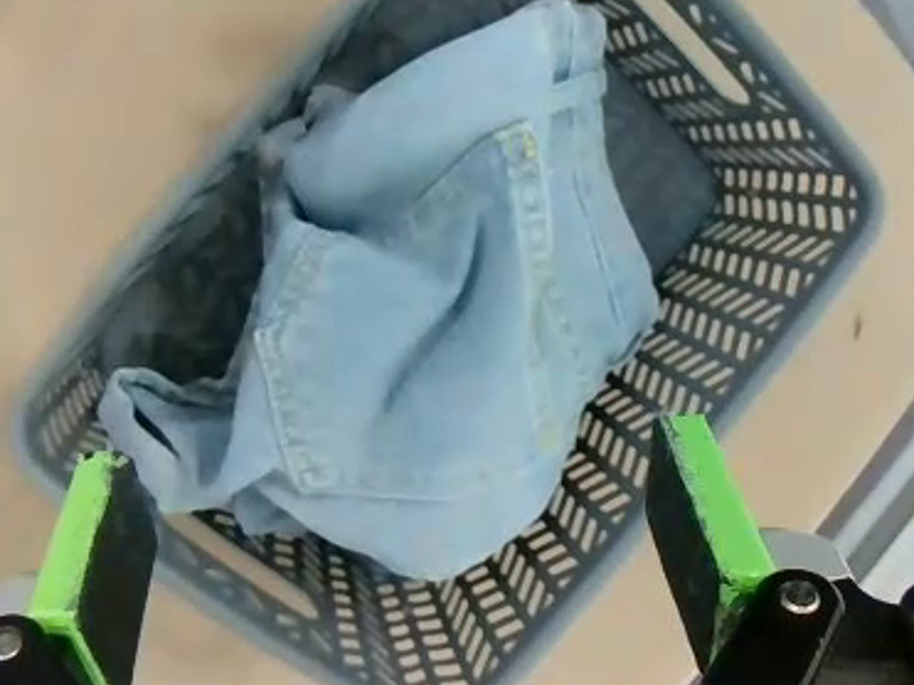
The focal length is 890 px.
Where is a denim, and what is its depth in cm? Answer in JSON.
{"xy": [454, 294], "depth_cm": 30.5}
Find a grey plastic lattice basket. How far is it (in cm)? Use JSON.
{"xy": [750, 195], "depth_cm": 44.4}
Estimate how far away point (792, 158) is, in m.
0.39
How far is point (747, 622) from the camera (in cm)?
9.1
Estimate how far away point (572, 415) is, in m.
0.35
